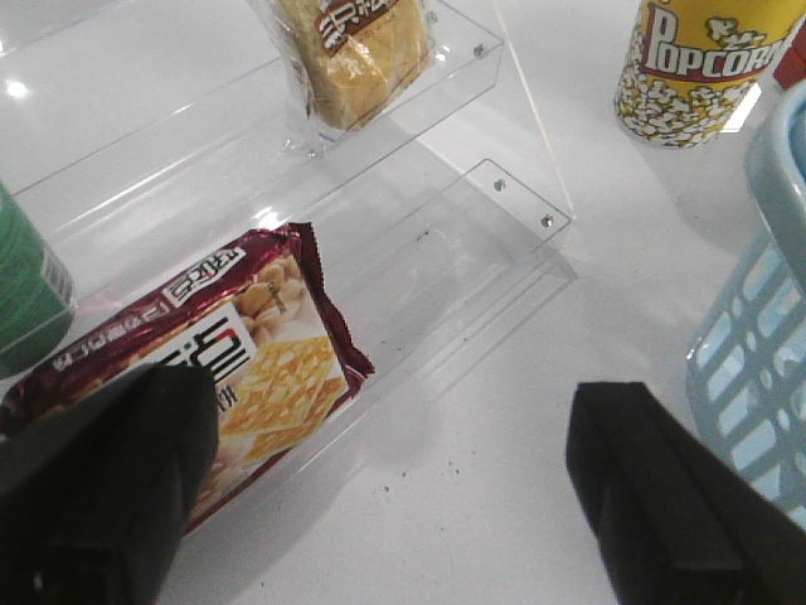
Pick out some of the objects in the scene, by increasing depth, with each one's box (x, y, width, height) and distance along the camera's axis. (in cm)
green can: [0, 183, 73, 195], 25.8 cm
packaged bread: [0, 224, 373, 303], 28.0 cm
popcorn container: [686, 82, 120, 447], 30.7 cm
packaged bread: [249, 0, 183, 130], 31.7 cm
popcorn container: [615, 0, 191, 147], 42.8 cm
clear acrylic shelf: [0, 0, 573, 478], 43.1 cm

